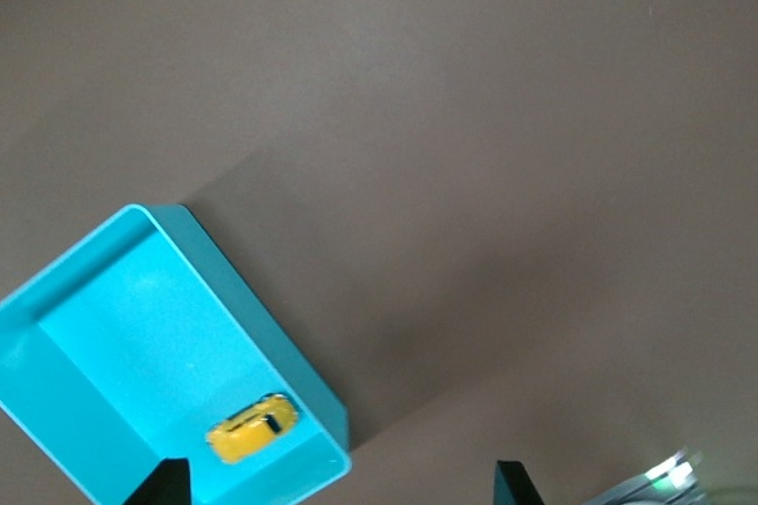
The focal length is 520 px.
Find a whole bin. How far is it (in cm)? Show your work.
Pixel: (23, 349)
Edges: (65, 473), (266, 312)
Span in the image = sqrt((266 - 65)^2 + (473 - 312)^2) = 258 px
Physical span ≈ 24.8 cm
Depth = focal length * physical span / span in the image = 520 * 24.8 / 258 = 50.0 cm
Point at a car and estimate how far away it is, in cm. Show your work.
Pixel: (252, 430)
Edges: (243, 411), (264, 447)
Span in the image = sqrt((264 - 243)^2 + (447 - 411)^2) = 42 px
Physical span ≈ 4.6 cm
Depth = focal length * physical span / span in the image = 520 * 4.6 / 42 = 57.0 cm
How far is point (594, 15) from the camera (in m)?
0.500
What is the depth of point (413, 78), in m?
0.515
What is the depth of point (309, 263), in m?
0.562
